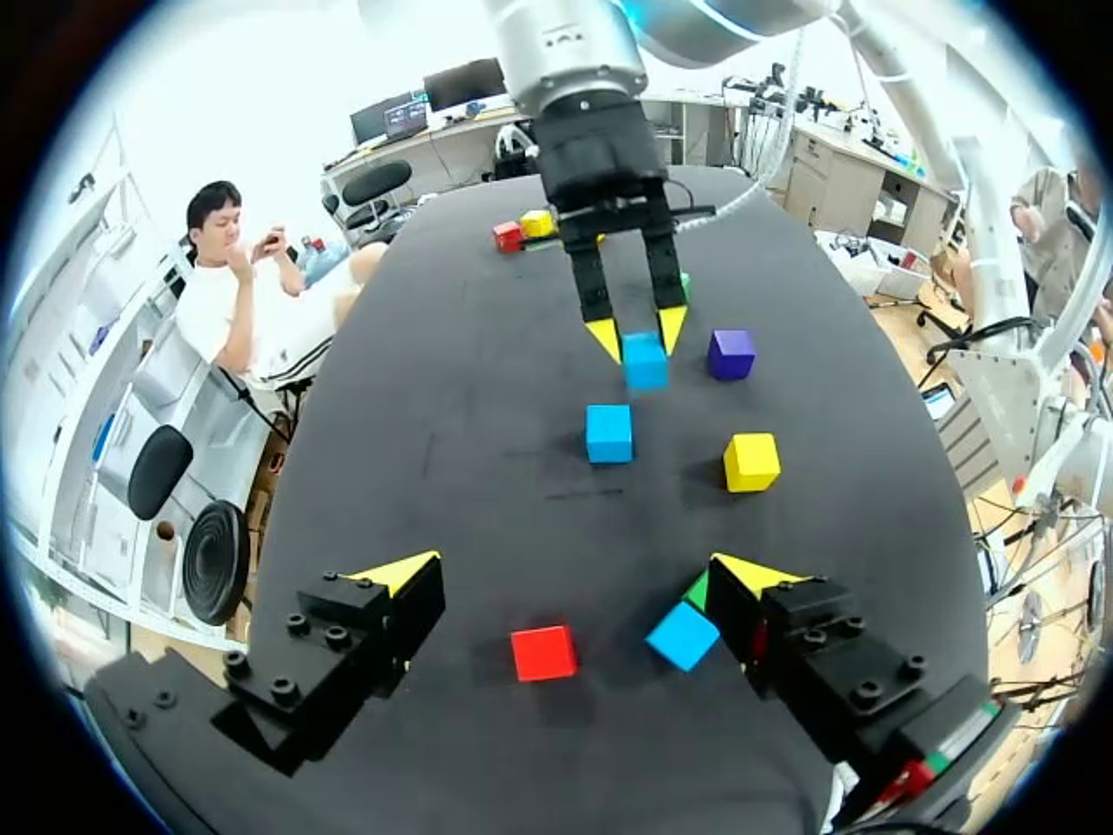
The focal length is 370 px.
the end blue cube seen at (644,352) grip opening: 3.1 cm.
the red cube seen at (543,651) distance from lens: 17.3 cm.
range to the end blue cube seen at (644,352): 25.8 cm.
